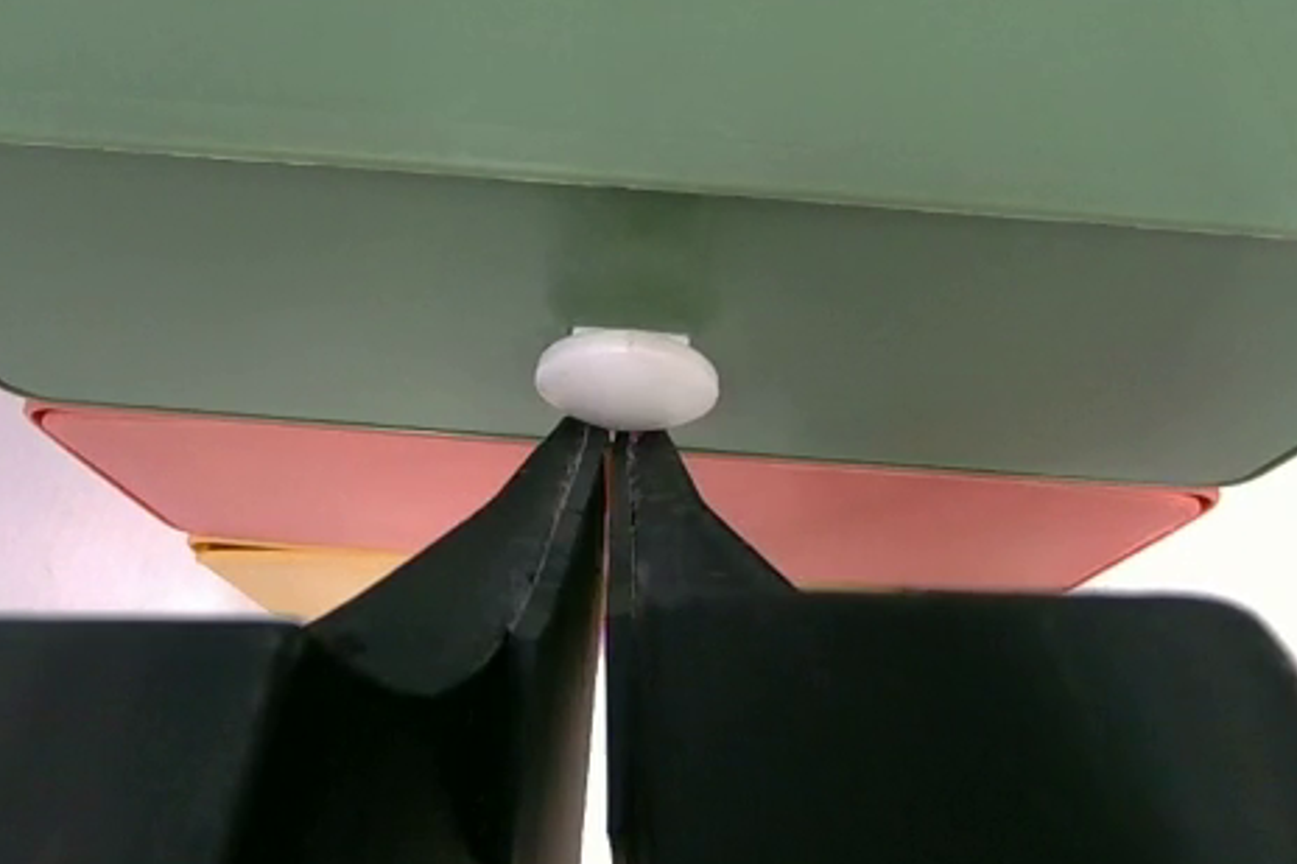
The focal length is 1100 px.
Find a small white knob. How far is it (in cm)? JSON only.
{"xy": [607, 378], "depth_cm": 12.4}
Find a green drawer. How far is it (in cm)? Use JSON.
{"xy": [968, 23], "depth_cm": 11.4}
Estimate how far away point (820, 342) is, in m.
0.123
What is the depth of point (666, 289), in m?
0.115
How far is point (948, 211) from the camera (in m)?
0.100
